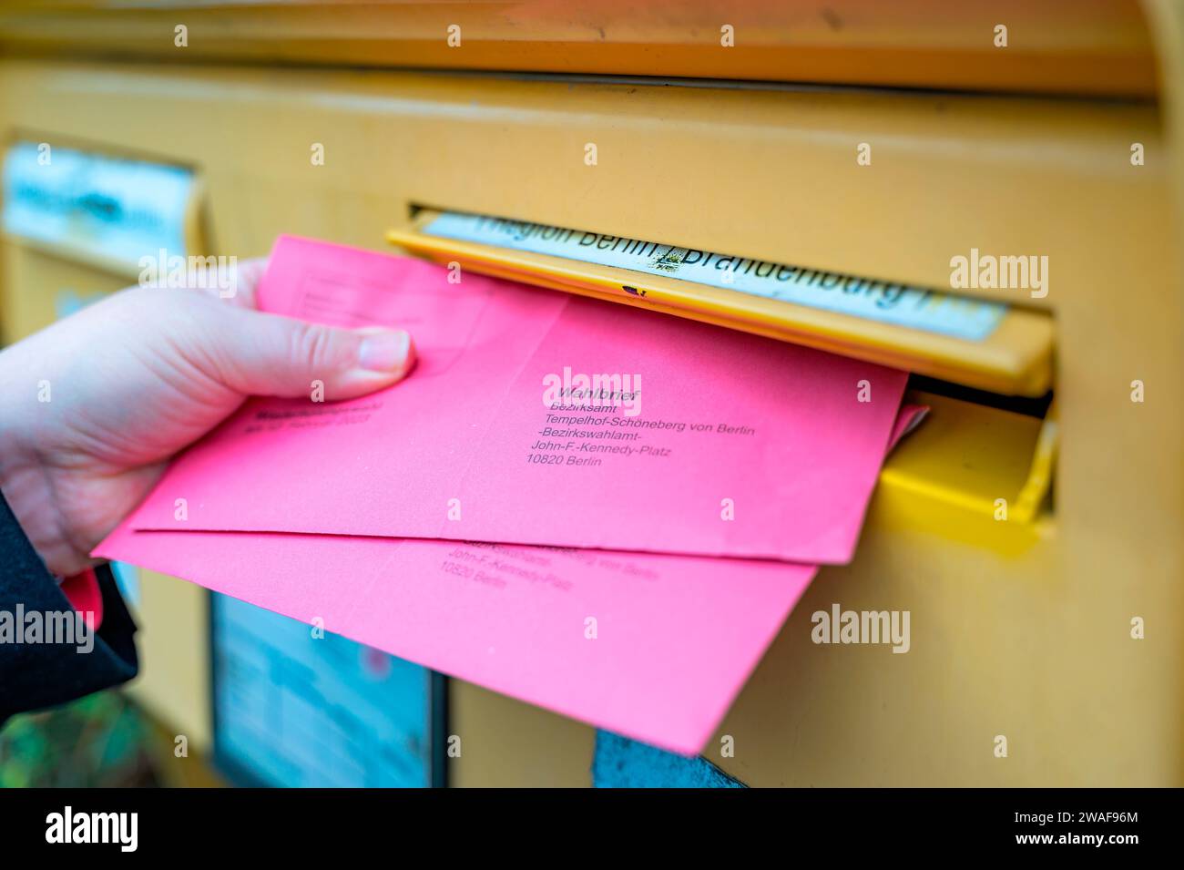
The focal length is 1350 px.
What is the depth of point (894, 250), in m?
0.418
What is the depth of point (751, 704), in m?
0.496
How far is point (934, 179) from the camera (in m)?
0.406
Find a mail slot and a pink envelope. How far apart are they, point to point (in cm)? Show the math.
Mail slot: pixel (761, 312), depth ~ 43.7 cm
Pink envelope: pixel (521, 612), depth ~ 43.0 cm
Gap in the image plane ~ 12.3 cm
Depth gap = 43.7 - 43.0 = 0.7 cm
Straight-line distance = sqrt(gap in the image plane**2 + depth gap**2) = sqrt(12.3**2 + 0.7**2) = 12.3 cm
